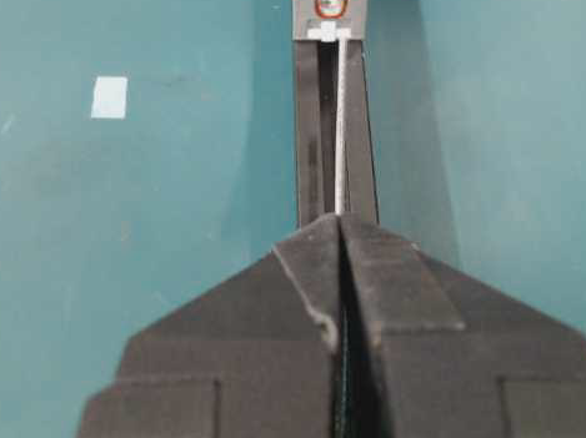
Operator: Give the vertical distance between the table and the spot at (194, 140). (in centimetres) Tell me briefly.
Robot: Its height is 0.0 centimetres.
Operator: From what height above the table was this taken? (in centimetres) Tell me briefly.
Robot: It's 20.2 centimetres up.
